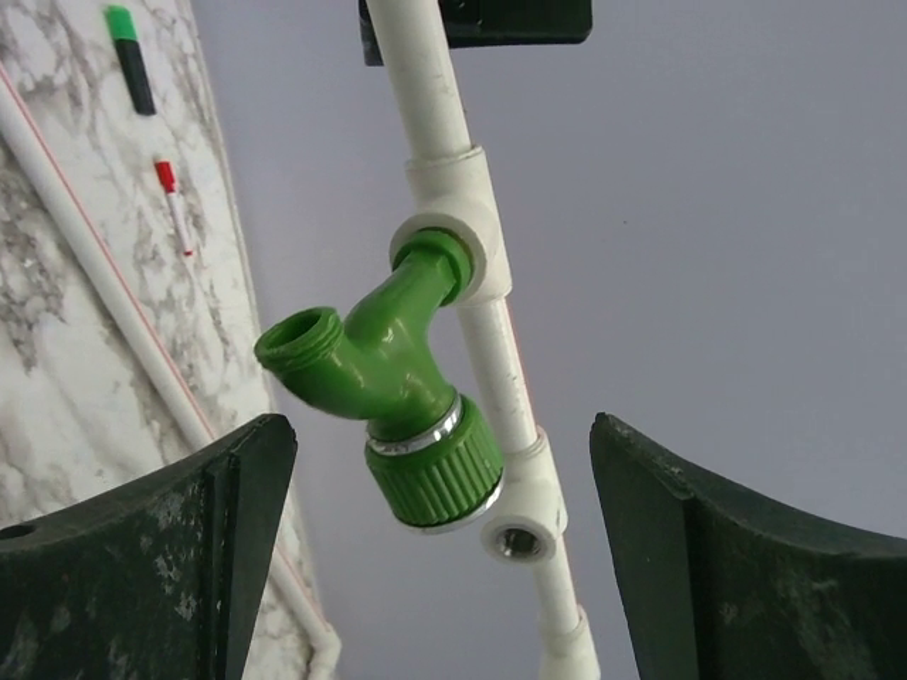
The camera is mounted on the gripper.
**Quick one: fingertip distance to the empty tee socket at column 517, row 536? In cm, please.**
Roughly 15.8 cm.

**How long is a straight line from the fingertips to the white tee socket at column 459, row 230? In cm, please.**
About 8.3 cm.

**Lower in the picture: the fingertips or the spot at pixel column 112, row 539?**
The spot at pixel column 112, row 539.

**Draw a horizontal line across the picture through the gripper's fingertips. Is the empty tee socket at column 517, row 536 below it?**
Yes.

